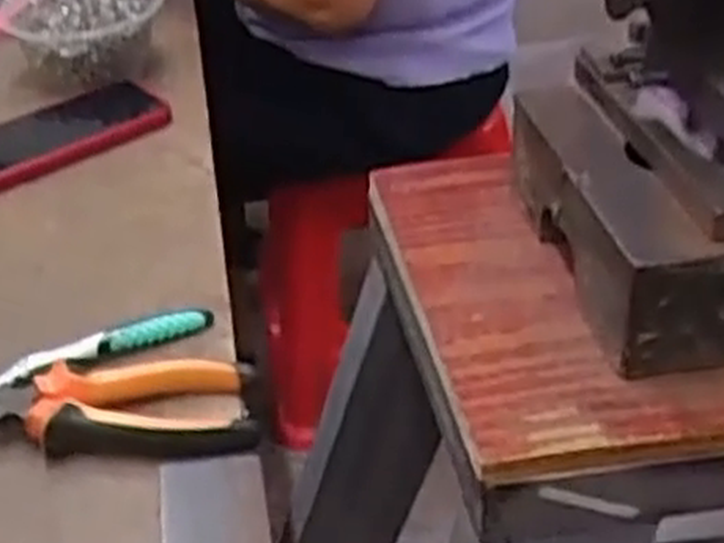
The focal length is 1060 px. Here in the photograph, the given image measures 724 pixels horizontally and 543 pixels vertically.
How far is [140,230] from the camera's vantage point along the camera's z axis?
0.709 metres

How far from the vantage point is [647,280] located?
58.6 centimetres

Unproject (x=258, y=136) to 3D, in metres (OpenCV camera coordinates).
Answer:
(-0.122, -0.160, 1.244)

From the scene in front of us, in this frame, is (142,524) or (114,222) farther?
(114,222)

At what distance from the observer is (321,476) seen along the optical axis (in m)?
0.939

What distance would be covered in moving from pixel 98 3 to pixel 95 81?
0.064 metres

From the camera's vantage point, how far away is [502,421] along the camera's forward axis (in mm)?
598

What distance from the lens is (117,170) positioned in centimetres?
74.9

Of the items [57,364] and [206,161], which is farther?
[206,161]

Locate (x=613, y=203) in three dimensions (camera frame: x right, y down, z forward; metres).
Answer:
(0.139, -0.039, 0.612)

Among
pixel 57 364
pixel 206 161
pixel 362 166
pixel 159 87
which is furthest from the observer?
pixel 362 166

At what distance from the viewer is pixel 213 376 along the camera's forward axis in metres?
0.558

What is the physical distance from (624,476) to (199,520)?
23.6 centimetres

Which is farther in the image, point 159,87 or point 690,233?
point 159,87

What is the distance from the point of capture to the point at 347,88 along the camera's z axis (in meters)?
1.198

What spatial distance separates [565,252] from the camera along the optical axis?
70.6 cm

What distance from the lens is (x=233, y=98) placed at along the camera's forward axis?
1224mm

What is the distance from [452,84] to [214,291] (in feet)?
2.162

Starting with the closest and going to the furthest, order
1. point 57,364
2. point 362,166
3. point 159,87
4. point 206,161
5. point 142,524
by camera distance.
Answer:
point 142,524, point 57,364, point 206,161, point 159,87, point 362,166

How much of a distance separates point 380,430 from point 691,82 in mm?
407

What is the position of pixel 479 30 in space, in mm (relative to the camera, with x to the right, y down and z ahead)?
(132, -273, 1202)

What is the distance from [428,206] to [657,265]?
0.219 metres

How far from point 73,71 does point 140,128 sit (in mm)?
103
